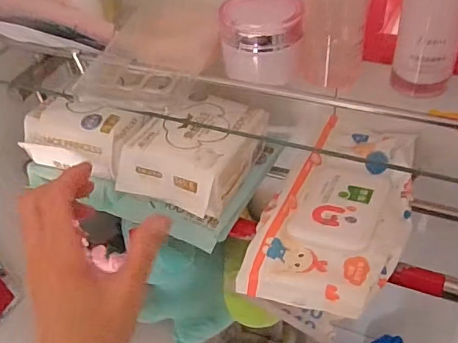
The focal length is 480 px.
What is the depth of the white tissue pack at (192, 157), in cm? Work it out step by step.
Edge pixels: (124, 144), (241, 182)
Physical size ~ 10.5 cm
Size in the image = sqrt((241 - 124)**2 + (182 - 144)**2) = 123 px
Distance = focal length * physical size / size in the image = 480 * 10.5 / 123 = 41.0 cm
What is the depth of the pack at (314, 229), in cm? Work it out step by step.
Edge pixels: (373, 131), (304, 308)
Physical size ~ 15.6 cm
Size in the image = sqrt((373 - 304)**2 + (308 - 131)**2) = 190 px
Distance = focal length * physical size / size in the image = 480 * 15.6 / 190 = 39.4 cm
